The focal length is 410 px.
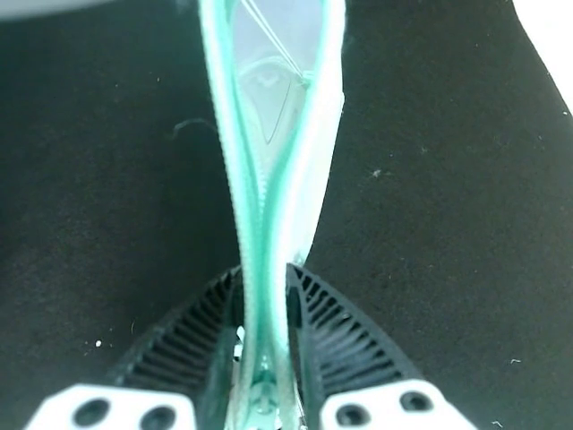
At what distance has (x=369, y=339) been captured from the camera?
0.094m

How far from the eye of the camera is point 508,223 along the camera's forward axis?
27.4cm

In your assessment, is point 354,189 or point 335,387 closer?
point 335,387

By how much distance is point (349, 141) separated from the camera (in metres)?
0.262

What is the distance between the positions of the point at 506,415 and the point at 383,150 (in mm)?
184

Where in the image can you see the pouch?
(269, 135)

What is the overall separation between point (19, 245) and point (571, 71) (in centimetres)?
38.3

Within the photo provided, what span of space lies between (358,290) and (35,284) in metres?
0.187

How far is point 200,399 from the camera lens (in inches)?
3.13

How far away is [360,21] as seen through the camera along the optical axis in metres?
0.273

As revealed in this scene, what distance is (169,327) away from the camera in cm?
9.8

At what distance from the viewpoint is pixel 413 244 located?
26.1 cm

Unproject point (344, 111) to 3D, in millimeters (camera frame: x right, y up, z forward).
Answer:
(40, 63, 264)

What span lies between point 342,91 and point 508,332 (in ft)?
0.621

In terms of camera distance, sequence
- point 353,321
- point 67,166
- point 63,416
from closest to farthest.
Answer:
point 63,416 → point 353,321 → point 67,166

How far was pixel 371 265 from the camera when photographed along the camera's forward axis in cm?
25.4

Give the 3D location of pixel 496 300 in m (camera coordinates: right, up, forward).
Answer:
(0.140, -0.059, 0.266)

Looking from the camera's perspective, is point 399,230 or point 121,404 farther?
point 399,230
